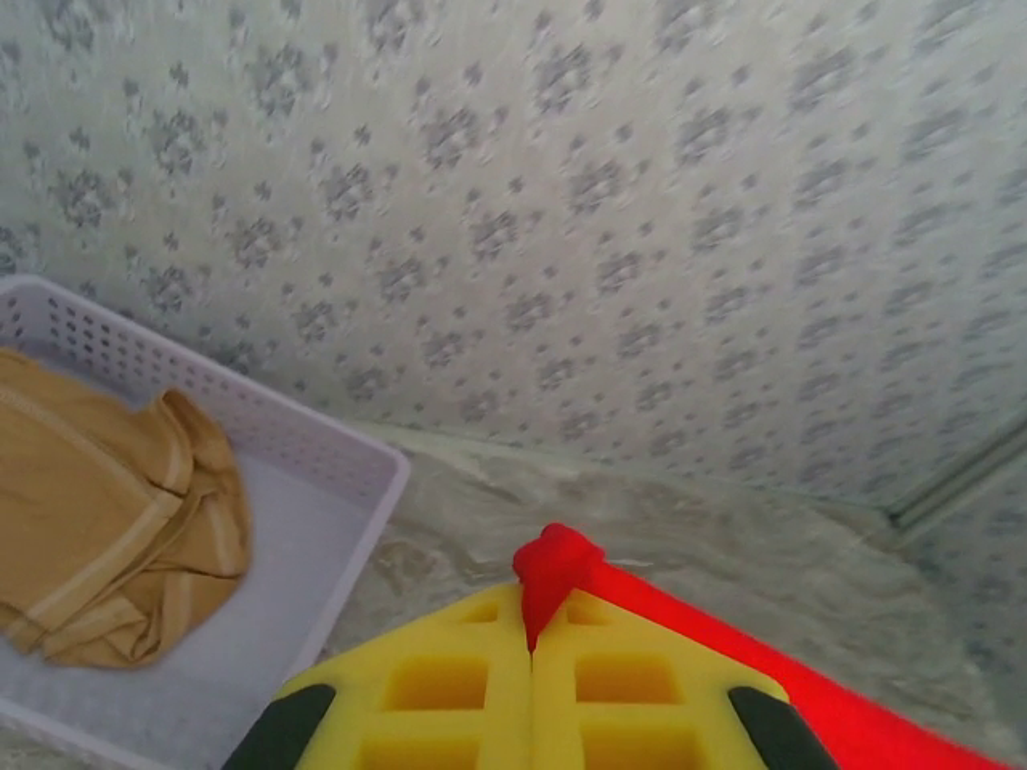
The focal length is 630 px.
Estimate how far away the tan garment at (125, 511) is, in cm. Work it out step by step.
Real size ≈ 18.2 cm
Edges: (125, 409), (125, 666)
Size in pixels = 666 − 409 = 257 px
Depth = focal length × real size / size in pixels = 630 × 18.2 / 257 = 44.6 cm
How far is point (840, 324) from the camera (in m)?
0.623
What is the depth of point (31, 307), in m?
0.484
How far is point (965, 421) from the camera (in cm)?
76.6
